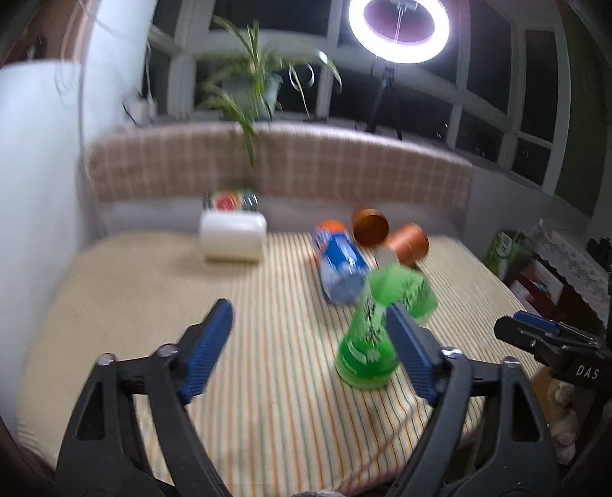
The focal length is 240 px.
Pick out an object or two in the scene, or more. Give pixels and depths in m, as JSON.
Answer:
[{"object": "checked backrest", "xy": [287, 161], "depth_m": 0.421}, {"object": "green cut-bottle cup", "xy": [373, 337], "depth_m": 0.168}, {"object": "can", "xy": [229, 201], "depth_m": 0.389}, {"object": "white cup", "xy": [233, 237], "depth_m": 0.329}]

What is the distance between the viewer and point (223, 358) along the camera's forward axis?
0.710ft

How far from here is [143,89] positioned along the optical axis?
0.508m

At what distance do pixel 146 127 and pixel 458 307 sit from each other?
0.824m

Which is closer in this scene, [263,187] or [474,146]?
[263,187]

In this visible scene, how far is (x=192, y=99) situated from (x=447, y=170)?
111.5 cm

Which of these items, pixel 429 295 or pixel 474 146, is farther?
pixel 474 146

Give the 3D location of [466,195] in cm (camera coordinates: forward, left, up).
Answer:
(53.3, -44.1, 12.6)

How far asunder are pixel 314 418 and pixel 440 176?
556 mm

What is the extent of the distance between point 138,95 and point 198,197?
0.433 m

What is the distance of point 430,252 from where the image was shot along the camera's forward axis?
0.458 m

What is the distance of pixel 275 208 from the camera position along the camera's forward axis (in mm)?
469

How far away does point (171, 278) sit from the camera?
0.996ft

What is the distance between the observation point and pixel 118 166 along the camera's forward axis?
0.342 meters

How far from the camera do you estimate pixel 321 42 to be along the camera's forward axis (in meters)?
0.841

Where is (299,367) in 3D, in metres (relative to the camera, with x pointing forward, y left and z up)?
(0.222, 0.007, -0.132)

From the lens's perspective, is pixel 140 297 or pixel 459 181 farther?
pixel 459 181

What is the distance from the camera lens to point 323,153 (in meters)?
0.424
